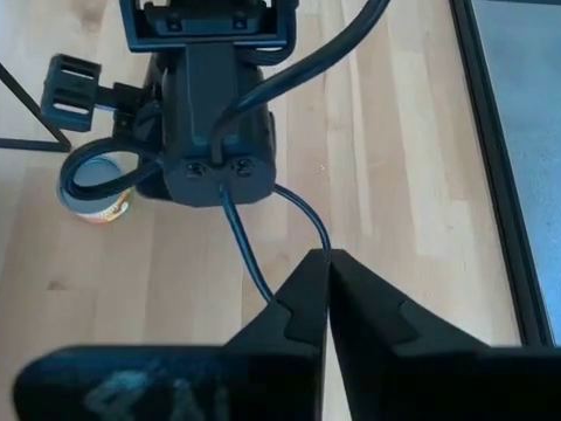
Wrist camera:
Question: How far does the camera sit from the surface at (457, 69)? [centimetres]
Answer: 51.0 cm.

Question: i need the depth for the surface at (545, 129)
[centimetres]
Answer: 158.2 cm.

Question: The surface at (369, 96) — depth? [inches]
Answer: 19.0 in.

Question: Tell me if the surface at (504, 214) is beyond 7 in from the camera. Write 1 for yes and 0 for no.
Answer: 1

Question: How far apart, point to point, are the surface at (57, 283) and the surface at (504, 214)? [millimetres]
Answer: 488 mm.

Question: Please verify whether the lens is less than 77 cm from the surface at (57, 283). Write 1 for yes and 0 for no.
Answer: 1

